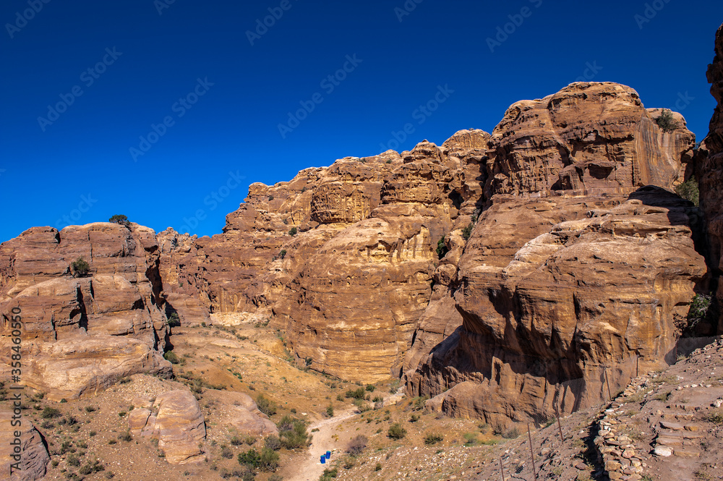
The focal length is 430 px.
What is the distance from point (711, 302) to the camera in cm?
1513

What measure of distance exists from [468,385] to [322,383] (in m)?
14.9

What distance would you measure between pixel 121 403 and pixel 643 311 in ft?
73.7

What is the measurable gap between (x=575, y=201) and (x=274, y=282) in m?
30.7

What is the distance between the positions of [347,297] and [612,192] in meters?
20.5

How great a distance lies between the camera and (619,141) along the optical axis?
2825cm

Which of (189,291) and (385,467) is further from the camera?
(189,291)

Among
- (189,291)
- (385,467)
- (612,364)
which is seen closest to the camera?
(612,364)

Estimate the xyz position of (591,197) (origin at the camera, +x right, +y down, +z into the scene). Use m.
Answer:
(14.10, -2.66, 26.16)

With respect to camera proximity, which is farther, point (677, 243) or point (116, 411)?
point (116, 411)

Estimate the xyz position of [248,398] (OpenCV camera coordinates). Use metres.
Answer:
(-6.78, 9.49, 25.59)

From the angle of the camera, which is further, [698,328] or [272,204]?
[272,204]

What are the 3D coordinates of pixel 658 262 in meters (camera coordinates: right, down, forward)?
(10.83, 0.82, 15.59)

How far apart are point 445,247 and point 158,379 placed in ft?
84.4

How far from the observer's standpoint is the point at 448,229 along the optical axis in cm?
4156

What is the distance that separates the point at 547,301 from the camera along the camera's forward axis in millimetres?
16609

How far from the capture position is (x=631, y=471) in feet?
28.8

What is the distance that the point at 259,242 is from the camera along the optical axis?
54.1 meters

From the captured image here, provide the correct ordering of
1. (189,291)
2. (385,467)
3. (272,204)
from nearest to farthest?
(385,467), (189,291), (272,204)

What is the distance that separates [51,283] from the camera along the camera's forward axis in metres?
24.6

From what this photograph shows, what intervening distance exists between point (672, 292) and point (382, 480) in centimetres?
1303

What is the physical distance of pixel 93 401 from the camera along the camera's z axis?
19.9 meters

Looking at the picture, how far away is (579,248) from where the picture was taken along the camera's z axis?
1714 cm
